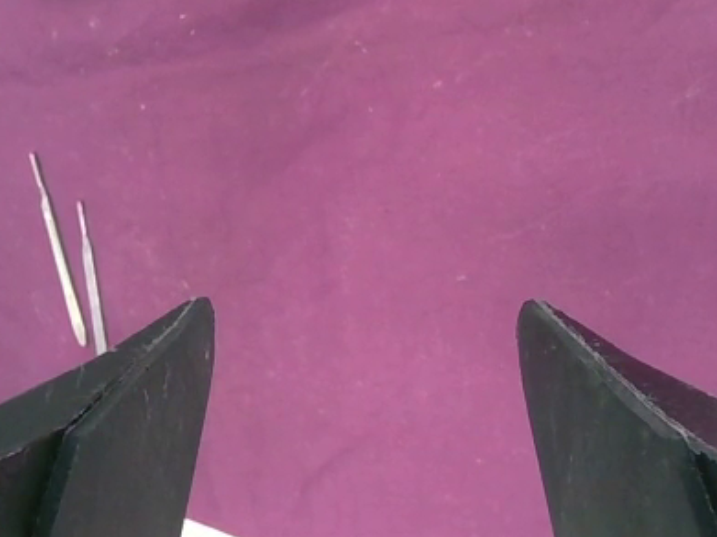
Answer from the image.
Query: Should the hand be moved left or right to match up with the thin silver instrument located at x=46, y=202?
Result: left
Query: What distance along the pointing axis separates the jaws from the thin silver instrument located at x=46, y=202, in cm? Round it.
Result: approximately 24 cm
